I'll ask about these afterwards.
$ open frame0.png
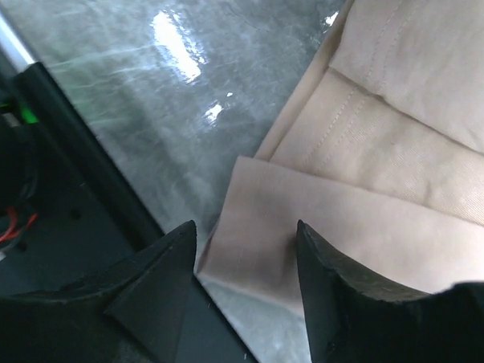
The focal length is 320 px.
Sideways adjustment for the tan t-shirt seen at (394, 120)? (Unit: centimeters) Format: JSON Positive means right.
{"right_cm": 6.7}

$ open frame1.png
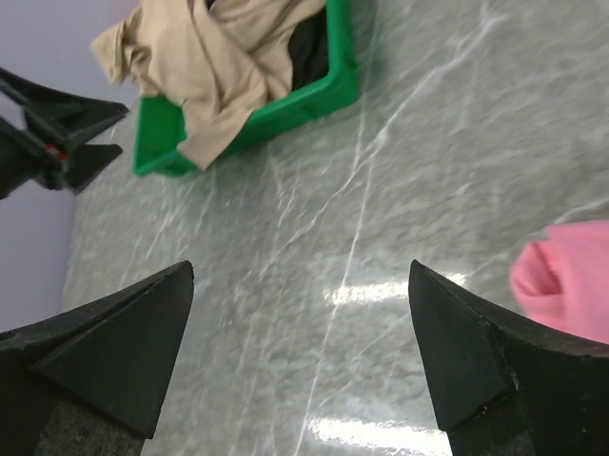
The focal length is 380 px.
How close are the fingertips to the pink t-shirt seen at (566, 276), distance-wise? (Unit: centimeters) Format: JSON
{"value_cm": 16.6}

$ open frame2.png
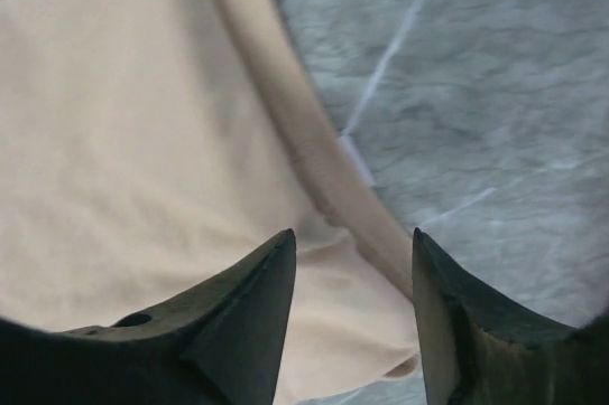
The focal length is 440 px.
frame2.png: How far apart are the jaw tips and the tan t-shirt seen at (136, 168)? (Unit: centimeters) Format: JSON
{"value_cm": 11.4}

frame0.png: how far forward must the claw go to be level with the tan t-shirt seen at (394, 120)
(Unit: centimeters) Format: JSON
{"value_cm": 3.4}

